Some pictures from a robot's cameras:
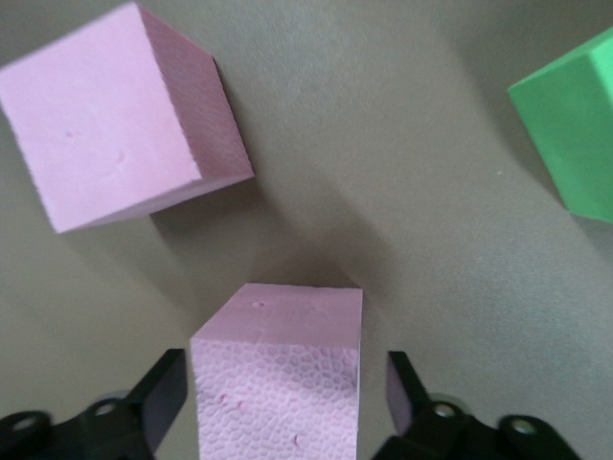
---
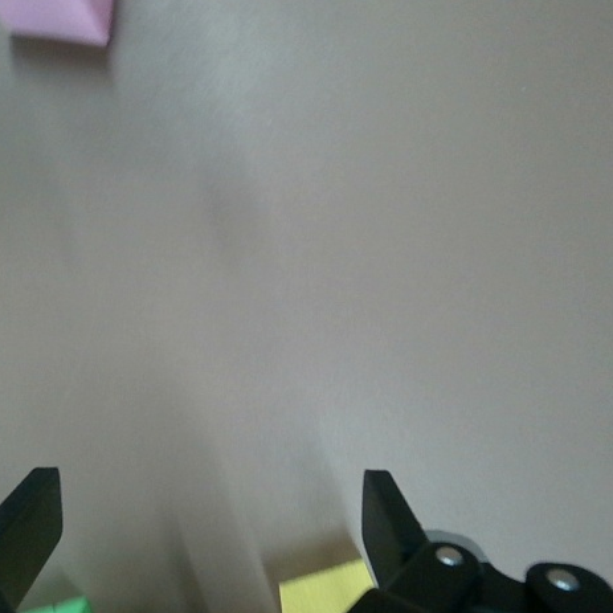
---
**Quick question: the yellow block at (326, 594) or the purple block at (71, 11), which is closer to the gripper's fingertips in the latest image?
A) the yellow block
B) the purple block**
A

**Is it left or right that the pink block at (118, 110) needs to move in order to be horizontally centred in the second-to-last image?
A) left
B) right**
B

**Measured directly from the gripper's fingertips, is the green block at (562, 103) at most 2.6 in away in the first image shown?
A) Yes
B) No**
B

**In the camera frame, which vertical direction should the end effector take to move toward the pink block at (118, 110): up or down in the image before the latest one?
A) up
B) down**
A

